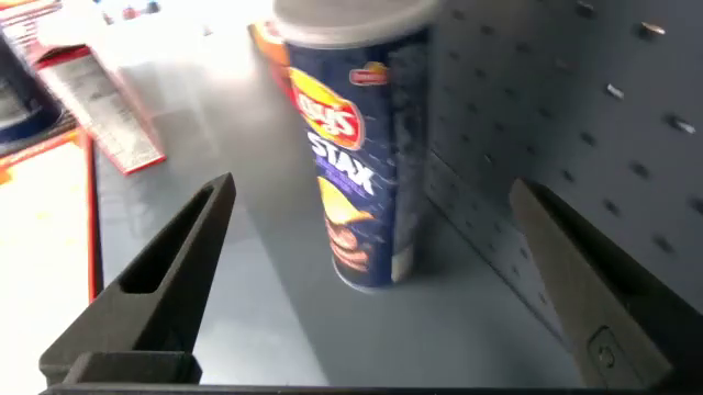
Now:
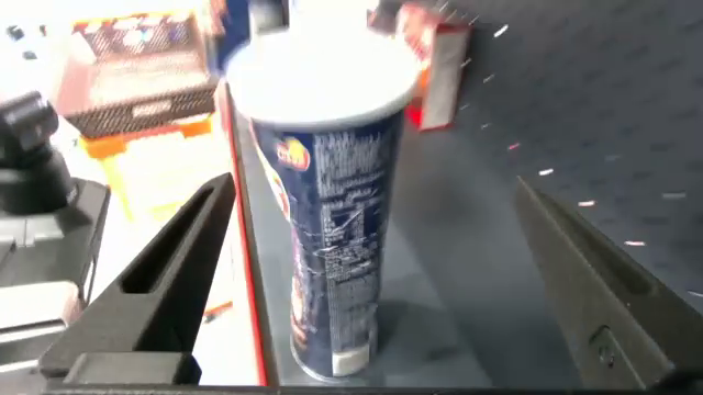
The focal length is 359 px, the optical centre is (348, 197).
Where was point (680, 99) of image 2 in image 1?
[498, 76]
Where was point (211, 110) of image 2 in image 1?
hidden
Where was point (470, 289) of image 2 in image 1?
[341, 304]
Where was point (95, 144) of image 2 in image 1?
out of view
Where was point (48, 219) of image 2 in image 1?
out of view
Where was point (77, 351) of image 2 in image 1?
on the gripper
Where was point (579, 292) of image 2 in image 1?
on the gripper
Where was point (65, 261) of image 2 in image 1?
out of view
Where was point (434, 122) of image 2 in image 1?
hidden
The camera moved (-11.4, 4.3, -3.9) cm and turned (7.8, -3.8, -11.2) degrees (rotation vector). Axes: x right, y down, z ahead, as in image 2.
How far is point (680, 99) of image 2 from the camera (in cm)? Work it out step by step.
In image 1: (498, 76)
Lens distortion: small
With the camera's turn undone = (498, 76) rotated by (-7.8, 3.8, 11.2) degrees = (538, 158)
Disparity in x = 538 − 680 = -142 px
Pixels from centre = 538 − 348 = 190 px
Depth = (focal length × move right − pixels from centre × move ahead) ÷ disparity = (359 × (-11.4) − 190 × (-3.9)) ÷ (-142) = (-4092.6 − (-741)) ÷ (-142) = -3351.6 ÷ (-142) = 23.6 cm
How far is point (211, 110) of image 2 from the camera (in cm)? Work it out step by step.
In image 1: hidden, so can't triangulate
Estimated depth ≈ 77.8 cm
